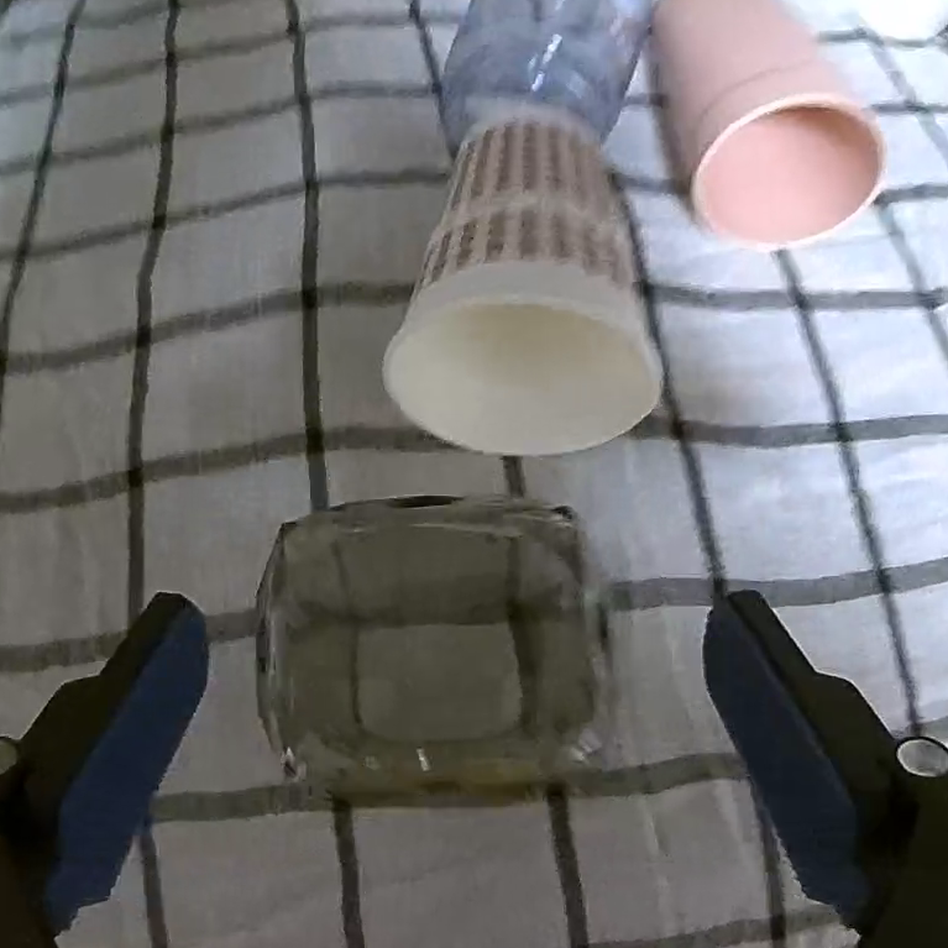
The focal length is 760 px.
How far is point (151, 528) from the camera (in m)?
0.226
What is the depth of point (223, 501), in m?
0.229
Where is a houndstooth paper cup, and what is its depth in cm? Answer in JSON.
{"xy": [522, 345], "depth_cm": 19.2}
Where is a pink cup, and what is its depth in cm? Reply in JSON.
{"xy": [784, 155], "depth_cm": 26.0}
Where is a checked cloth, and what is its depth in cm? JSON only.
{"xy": [83, 300], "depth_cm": 26.3}
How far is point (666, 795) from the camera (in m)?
0.188
